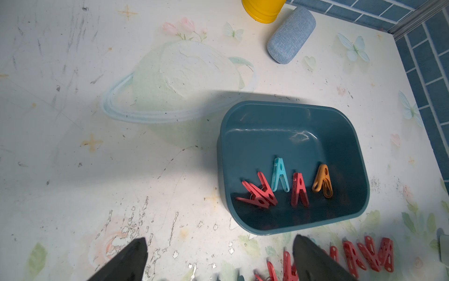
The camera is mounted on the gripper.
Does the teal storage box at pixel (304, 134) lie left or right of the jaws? The teal storage box at pixel (304, 134)? right.
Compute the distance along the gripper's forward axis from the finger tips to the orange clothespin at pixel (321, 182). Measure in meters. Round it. Something like 0.17 meters.
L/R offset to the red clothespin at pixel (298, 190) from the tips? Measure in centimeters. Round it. My estimate is 14 centimeters right.
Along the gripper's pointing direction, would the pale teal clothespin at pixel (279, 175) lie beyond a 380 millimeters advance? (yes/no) No
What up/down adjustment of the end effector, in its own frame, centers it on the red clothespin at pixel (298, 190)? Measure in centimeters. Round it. The up/down move of the end effector in its own frame that lines it up with the red clothespin at pixel (298, 190) is 9 centimeters down.
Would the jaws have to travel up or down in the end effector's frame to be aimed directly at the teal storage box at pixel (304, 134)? To aim directly at the teal storage box at pixel (304, 134), the end effector must shift, in its own frame, down.
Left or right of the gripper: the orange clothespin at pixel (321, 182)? Right for the orange clothespin at pixel (321, 182).
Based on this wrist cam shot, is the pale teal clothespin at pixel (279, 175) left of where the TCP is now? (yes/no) No
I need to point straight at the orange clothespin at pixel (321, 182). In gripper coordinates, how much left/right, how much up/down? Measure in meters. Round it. To line the gripper up with the orange clothespin at pixel (321, 182) in its own frame, it should move 0.19 meters right and 0.09 meters down.
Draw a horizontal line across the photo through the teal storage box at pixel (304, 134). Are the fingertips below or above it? The fingertips appear below the teal storage box at pixel (304, 134) in the photo.
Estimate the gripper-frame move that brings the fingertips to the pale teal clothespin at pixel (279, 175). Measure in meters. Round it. Go 0.11 meters right, 0.08 meters down and 0.17 meters forward.
